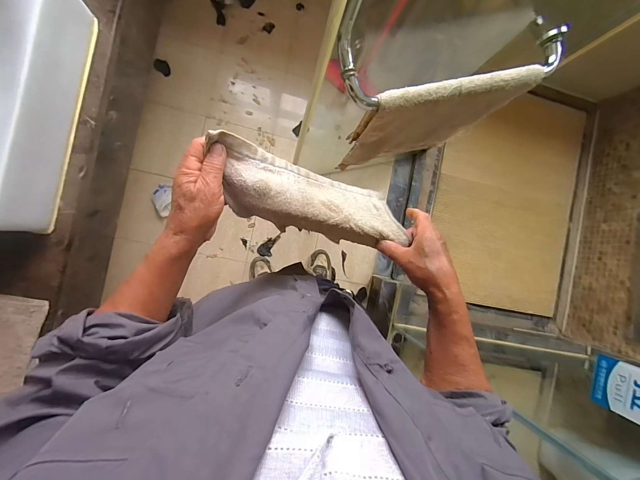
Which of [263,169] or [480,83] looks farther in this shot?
[480,83]

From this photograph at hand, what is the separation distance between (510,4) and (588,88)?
0.684 m

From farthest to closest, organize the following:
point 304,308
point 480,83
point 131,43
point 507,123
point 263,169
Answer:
point 507,123 → point 131,43 → point 480,83 → point 263,169 → point 304,308

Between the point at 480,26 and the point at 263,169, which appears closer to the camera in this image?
the point at 263,169

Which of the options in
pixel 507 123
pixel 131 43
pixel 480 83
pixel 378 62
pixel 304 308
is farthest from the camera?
pixel 507 123

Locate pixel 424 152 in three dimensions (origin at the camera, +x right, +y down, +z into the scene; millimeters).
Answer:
(516, -432, 1457)

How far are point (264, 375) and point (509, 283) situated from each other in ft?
5.719

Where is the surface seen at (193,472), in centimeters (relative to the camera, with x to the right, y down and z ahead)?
(-6.5, 12.0, 15.2)

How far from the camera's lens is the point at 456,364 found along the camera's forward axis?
400 mm

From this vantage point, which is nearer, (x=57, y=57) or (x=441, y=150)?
(x=57, y=57)

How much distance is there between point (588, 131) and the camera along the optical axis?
5.133 ft

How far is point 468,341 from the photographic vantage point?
40.6 centimetres

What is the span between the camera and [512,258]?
1.566 metres

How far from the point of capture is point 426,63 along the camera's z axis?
129.5 cm

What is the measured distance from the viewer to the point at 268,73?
1.468 m

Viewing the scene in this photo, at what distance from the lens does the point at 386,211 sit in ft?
1.721

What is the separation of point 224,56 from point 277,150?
525 millimetres

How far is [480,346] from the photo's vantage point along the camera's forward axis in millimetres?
1477

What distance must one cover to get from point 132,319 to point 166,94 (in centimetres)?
139.9

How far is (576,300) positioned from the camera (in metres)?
1.564

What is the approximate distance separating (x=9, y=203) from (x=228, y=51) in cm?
123.0

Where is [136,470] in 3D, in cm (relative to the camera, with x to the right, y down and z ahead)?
(-9.2, 11.6, 14.8)

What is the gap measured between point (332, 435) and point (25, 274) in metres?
0.830
